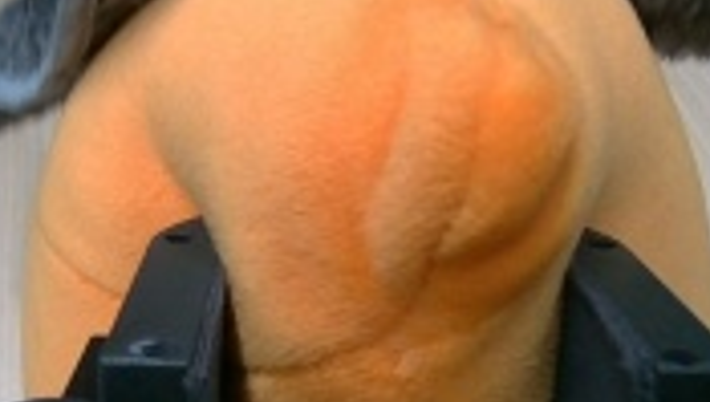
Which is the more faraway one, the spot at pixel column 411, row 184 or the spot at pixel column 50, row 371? the spot at pixel column 50, row 371
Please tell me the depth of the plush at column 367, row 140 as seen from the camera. ~80 millimetres
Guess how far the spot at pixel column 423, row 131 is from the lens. ~79 millimetres
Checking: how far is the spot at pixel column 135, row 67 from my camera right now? ~97 millimetres
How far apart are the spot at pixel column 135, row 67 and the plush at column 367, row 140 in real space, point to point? ~32 millimetres
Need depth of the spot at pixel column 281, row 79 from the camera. ~83 millimetres
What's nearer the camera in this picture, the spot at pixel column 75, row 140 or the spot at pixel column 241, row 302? the spot at pixel column 241, row 302
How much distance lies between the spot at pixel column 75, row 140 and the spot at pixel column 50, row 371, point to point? ~32 millimetres
